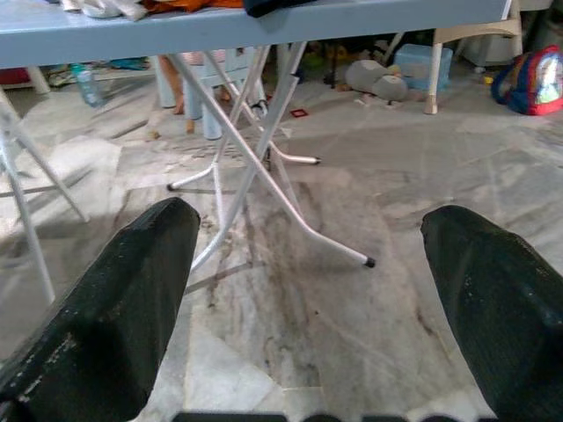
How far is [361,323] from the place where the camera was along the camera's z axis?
3.112 feet

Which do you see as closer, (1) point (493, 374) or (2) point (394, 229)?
(1) point (493, 374)

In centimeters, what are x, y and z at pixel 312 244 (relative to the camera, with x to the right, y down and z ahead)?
(10.0, 12.2, 115.9)

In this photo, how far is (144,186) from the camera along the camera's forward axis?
1.418m

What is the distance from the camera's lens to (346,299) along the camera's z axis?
1.004 metres

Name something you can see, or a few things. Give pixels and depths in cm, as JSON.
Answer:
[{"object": "folding table", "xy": [265, 132], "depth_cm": 83.7}]

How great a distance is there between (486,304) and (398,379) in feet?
2.917

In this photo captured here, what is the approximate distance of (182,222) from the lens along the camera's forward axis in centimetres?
9.0

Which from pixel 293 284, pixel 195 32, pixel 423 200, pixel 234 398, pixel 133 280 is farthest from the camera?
pixel 423 200

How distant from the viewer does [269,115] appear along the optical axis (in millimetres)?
817

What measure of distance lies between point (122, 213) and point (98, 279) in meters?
1.369

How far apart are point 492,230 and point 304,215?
1185mm

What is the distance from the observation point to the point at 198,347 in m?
0.928

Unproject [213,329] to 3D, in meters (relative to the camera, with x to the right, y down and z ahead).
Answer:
(-0.185, 0.330, 0.963)

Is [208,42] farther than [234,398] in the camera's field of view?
No

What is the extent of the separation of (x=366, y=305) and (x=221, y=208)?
0.505m

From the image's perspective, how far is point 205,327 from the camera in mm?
969

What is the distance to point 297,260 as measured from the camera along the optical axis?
1117mm
